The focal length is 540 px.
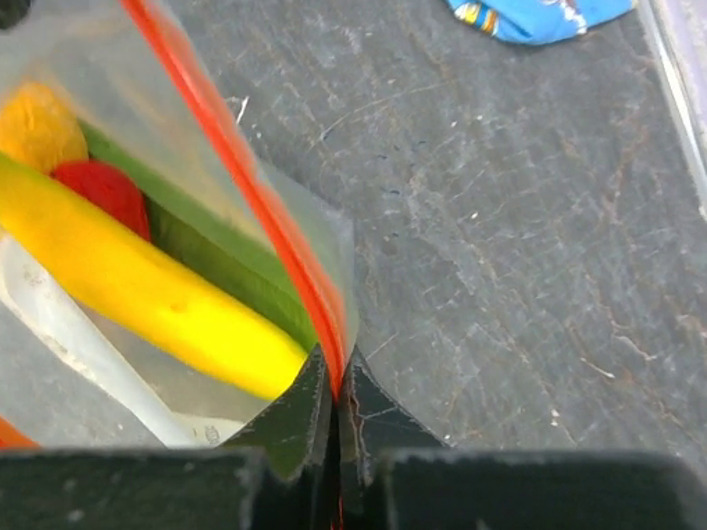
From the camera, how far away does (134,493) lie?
0.032m

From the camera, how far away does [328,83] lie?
1.304ft

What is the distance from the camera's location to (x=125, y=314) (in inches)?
9.36

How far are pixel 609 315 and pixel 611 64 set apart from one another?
0.220 m

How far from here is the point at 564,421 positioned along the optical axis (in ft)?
1.346

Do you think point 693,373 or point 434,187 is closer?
point 434,187

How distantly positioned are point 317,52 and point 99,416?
0.288 meters

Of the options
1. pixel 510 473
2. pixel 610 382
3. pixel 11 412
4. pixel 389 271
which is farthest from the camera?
pixel 610 382

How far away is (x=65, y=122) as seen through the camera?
0.943 feet

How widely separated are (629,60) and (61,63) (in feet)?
1.491

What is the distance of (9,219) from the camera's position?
0.226 metres

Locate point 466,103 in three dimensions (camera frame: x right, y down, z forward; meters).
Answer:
(0.087, -0.126, 0.429)

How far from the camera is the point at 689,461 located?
0.438 metres

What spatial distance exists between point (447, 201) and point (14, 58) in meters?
0.302

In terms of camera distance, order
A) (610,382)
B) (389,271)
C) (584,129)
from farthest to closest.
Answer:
1. (584,129)
2. (610,382)
3. (389,271)

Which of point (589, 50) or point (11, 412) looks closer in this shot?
point (11, 412)

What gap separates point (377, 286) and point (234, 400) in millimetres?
143

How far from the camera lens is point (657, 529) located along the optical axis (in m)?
0.032

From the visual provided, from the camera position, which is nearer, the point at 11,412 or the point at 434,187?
the point at 11,412

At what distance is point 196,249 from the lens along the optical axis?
0.957ft

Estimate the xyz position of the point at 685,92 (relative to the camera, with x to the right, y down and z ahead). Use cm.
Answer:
(29.8, -15.5, 49.6)

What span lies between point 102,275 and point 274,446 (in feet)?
0.608

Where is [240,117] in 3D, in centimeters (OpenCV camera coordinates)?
(-7.7, -10.1, 37.4)
